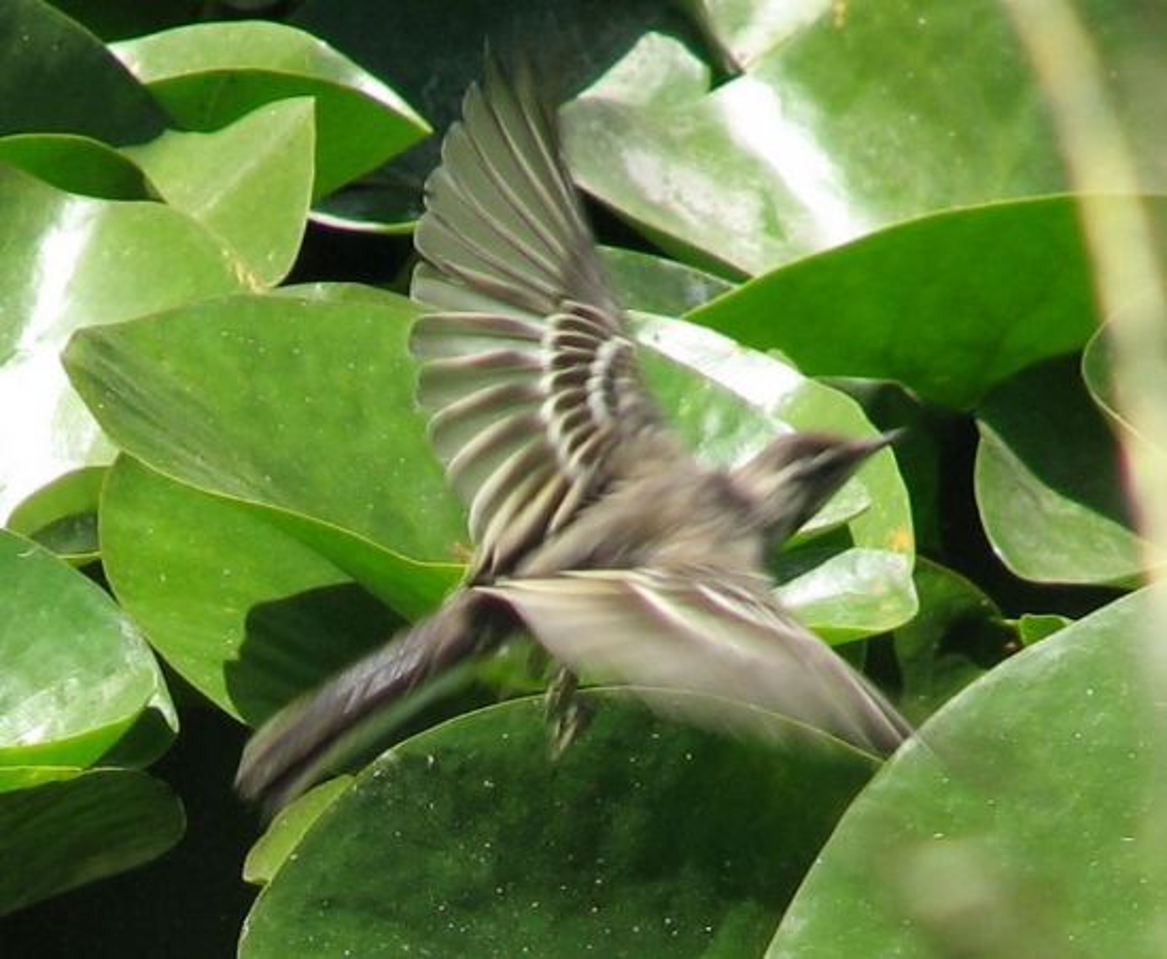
Need depth of the green leaf near (930, 300) from the camera. In meters, please. Format: JSON
=> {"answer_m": 0.703}
how far the large green leaf near (380, 423) from the green leaf near (930, 300)
In meters, please. Format: JSON
=> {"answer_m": 0.095}
If I'm looking through this camera, how far away is point (580, 796) (meters)? Format: JSON
=> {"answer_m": 0.614}
Let me know the depth of the large green leaf near (380, 423). In meters, please. Format: JSON
=> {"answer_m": 0.686}
Depth estimate for the bird near (573, 484), please. In meters, please. Format: JSON
=> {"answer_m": 0.676}
How far into the scene is point (151, 147), counting from the camera (meters)? Format: JSON
=> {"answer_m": 0.773}
